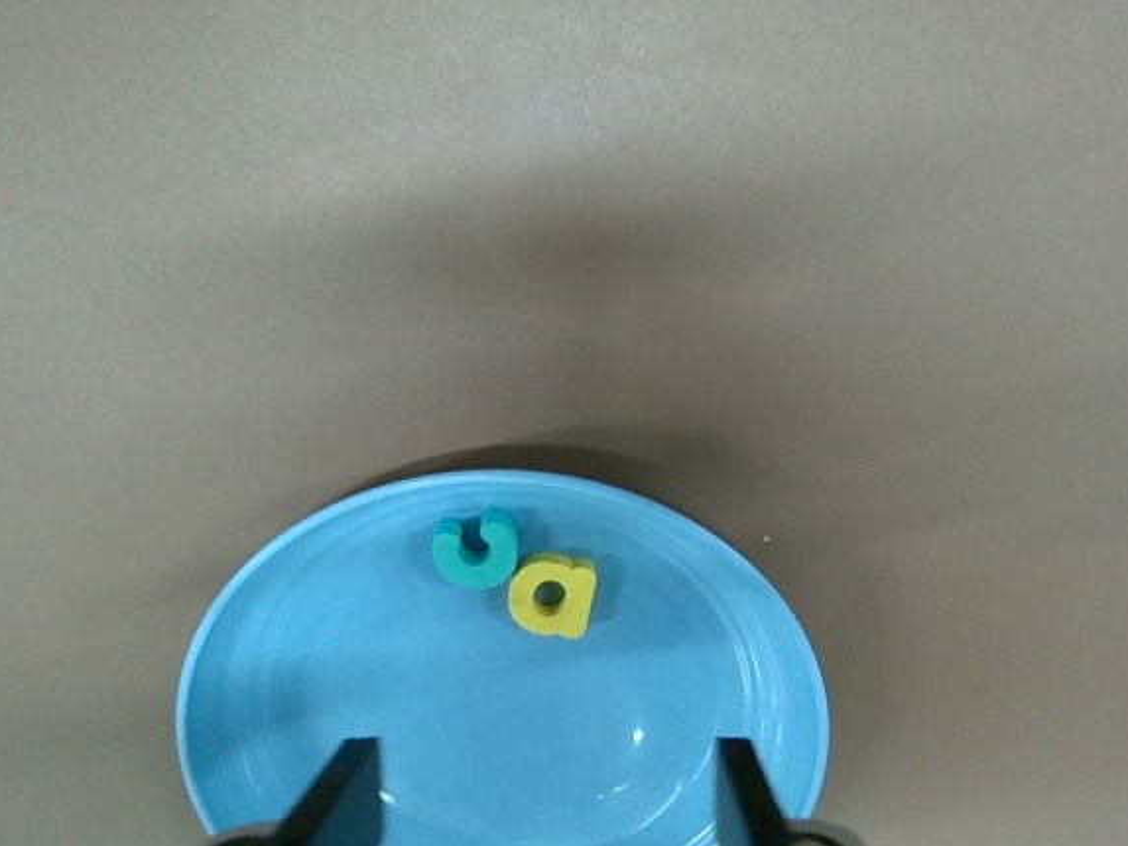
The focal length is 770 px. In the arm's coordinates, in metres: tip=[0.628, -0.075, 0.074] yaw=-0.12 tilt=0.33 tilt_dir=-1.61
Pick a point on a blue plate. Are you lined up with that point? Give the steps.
Blue plate: pixel (315, 669)
Spot straight below the gripper: (554, 590)
Offset right in the picture ≈ -0.077 m
Offset up in the picture ≈ -0.027 m
Picture right, in the arm's axes = (cos(yaw), sin(yaw)) = (cos(-0.12), sin(-0.12)) = (0.993, -0.120)
Picture up, in the arm's axes = (-sin(yaw), cos(yaw)) = (0.120, 0.993)
Move = offset right × picture right + offset up × picture up = -0.077 × (0.993, -0.120) + (-0.027) × (0.120, 0.993) = (-0.080, -0.018) m
Target = tip + move = (0.628, -0.075) + (-0.080, -0.018) = (0.548, -0.093) m
Distance to move = √((-0.080)² + (-0.018)²) = 0.082 m
Lined up (within 0.02 m)? 0.082 ≥ 0.02, so no
